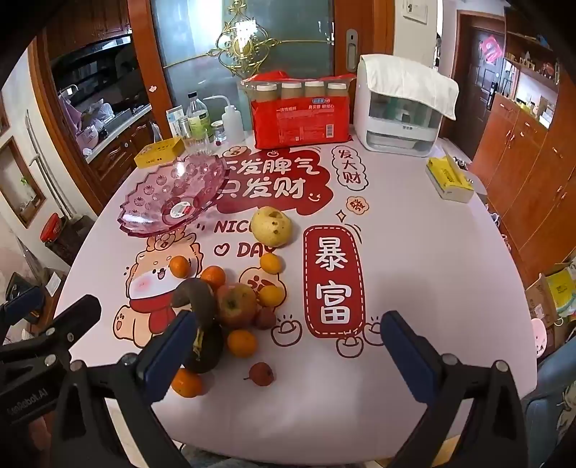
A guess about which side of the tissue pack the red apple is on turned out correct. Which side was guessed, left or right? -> left
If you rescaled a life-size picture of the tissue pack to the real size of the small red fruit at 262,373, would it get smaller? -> yes
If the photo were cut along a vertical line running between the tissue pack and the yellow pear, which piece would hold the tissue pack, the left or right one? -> right
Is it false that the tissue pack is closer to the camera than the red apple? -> yes
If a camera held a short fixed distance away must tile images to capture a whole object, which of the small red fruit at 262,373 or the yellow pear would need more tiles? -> the yellow pear
